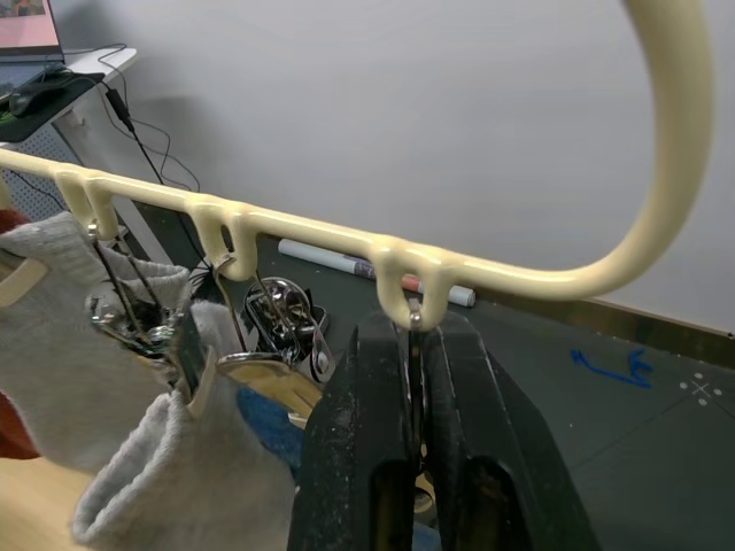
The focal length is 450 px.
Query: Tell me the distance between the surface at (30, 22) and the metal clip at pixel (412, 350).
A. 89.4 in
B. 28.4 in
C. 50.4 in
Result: C
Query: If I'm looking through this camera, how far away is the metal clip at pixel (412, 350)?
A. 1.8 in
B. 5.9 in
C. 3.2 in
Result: C
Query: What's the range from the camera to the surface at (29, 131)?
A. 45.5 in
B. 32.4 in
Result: B
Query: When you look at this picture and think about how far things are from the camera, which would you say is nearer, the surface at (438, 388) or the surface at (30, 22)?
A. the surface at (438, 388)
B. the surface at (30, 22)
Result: A
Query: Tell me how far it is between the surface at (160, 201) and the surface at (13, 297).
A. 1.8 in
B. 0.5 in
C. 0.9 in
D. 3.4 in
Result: D
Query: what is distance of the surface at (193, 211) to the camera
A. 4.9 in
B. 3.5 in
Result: B
